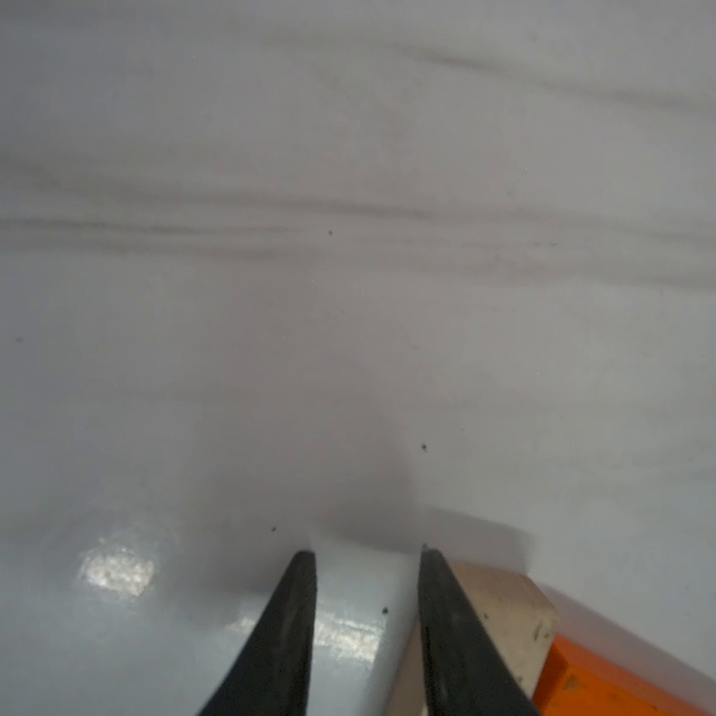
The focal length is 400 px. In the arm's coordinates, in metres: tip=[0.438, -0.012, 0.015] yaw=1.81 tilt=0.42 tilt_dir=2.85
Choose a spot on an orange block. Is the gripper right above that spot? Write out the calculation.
Orange block: pixel (583, 687)
Going straight down, the gripper lands at: (364, 562)
Gap right in the picture ≈ 0.055 m
Gap up in the picture ≈ -0.032 m
Picture right, in the arm's axes = (cos(yaw), sin(yaw)) = (cos(1.81), sin(1.81)) = (-0.237, 0.972)
Picture up, in the arm's axes = (-sin(yaw), cos(yaw)) = (-0.972, -0.237)
Move = gap right × picture right + gap up × picture up = 0.055 × (-0.237, 0.972) + (-0.032) × (-0.972, -0.237) = (0.018, 0.061) m
Goal = tip + move = (0.438, -0.012) + (0.018, 0.061) = (0.456, 0.049) m
Length of the move = √(0.018² + 0.061²) = 0.064 m
Lined up (within 0.02 m)? 0.064 ≥ 0.02, so no
